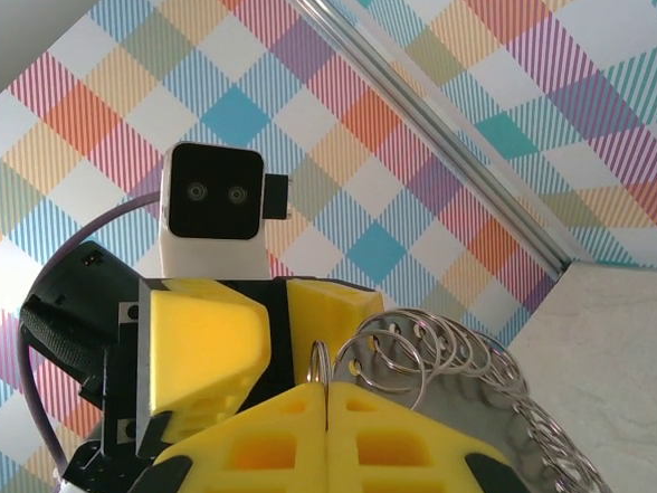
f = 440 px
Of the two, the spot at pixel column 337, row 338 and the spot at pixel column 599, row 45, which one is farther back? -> the spot at pixel column 599, row 45
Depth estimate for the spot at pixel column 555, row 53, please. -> 0.526 m
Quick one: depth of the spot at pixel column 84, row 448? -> 0.261 m
